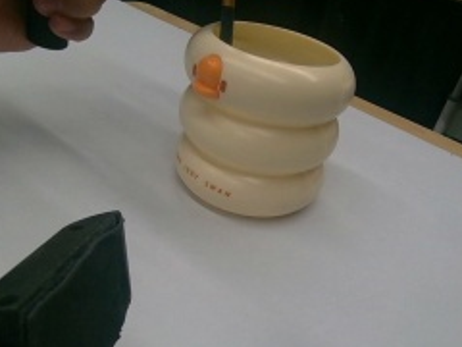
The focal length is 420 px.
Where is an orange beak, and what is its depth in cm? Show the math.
Position in the image: (206, 78)
Endpoints: (207, 56), (207, 95)
Span in the image = 95 - 56 = 39 px
Physical span ≈ 1.9 cm
Depth = focal length × physical span / span in the image = 420 × 1.9 / 39 = 20.5 cm
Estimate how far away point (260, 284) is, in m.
0.23
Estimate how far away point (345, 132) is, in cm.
41.8
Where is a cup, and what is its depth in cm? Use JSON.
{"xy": [256, 116], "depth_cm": 22.4}
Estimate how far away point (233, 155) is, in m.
0.24
